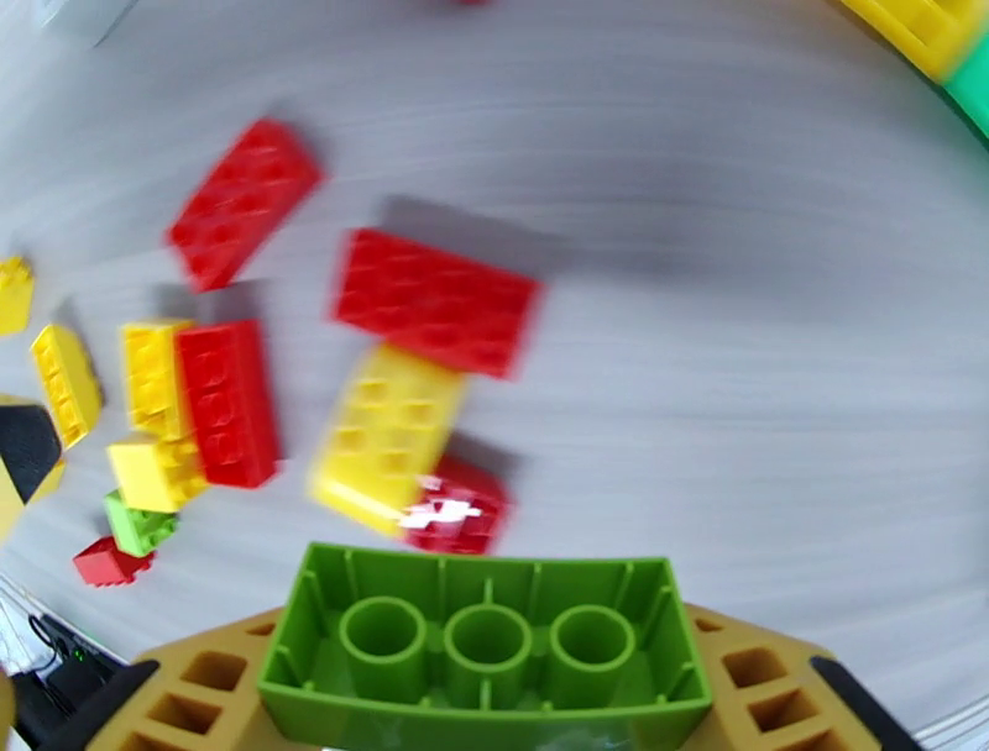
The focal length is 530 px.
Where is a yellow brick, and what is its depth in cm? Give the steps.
Location: (396, 413)
Opposite edges: (347, 512), (424, 360)
Span in the image = sqrt((424 - 347)**2 + (512 - 360)**2) = 170 px
True span ~ 5.3 cm
Depth = focal length * true span / span in the image = 530 * 5.3 / 170 = 16.5 cm
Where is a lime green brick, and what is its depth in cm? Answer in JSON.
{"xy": [139, 530], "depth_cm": 20.1}
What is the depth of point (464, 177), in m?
0.162
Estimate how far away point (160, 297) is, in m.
0.197
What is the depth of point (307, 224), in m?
0.176
